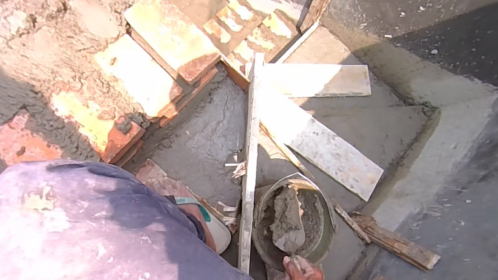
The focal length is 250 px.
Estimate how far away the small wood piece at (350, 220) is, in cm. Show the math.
Opposite edges: (330, 201), (369, 243)
True size: about 20.9 cm
Size in pixels = sqrt((369 - 330)^2 + (243 - 201)^2) = 57 px
Depth = focal length * true size / size in pixels = 250 * 20.9 / 57 = 91.7 cm
